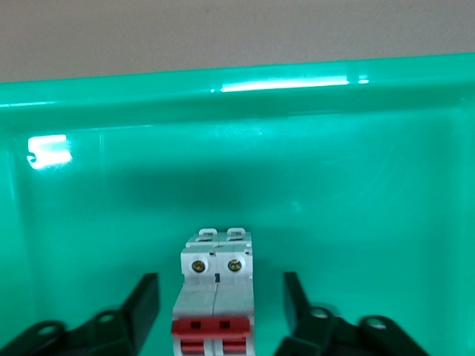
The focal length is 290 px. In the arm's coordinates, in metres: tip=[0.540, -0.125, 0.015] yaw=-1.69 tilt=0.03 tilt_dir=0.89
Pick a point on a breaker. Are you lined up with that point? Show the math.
Breaker: pixel (216, 300)
Going straight down, the gripper lands at: (220, 283)
Gap right in the image ~ 0.001 m
Gap up in the image ~ 0.009 m, ignoring height (the point only appears below the landing spot because of the viewpoint)
Image right, in the arm's axes = (cos(yaw), sin(yaw)) = (cos(-1.69), sin(-1.69)) = (-0.119, -0.993)
Image up, in the arm's axes = (-sin(yaw), cos(yaw)) = (0.993, -0.119)
Move = gap right * image right + gap up * image up = 0.001 * (-0.119, -0.993) + 0.009 * (0.993, -0.119) = (0.009, -0.002) m
Goal = tip + move = (0.540, -0.125) + (0.009, -0.002) = (0.549, -0.127) m
Length of the move = sqrt(0.009**2 + (-0.002)**2) = 0.009 m
Lined up (within 0.02 m)? 0.009 < 0.02, so yes
